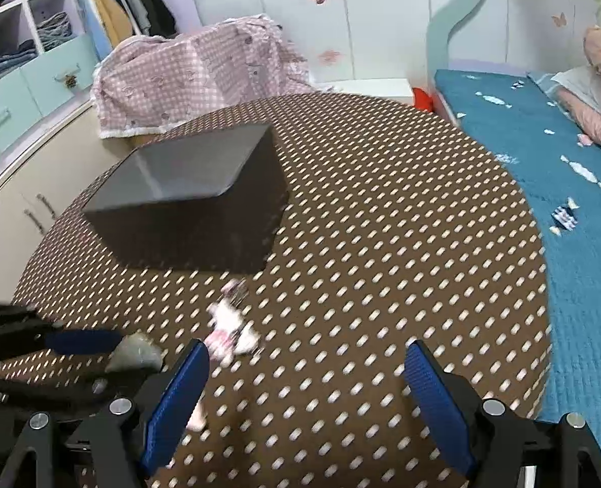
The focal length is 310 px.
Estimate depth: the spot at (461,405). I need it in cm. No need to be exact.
7 cm
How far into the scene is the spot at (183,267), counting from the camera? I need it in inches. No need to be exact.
9 in
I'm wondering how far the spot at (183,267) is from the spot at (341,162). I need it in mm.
172 mm
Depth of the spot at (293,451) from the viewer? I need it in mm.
125 mm
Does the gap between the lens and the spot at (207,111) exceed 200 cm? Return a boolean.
False
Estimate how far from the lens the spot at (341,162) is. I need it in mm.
291 mm
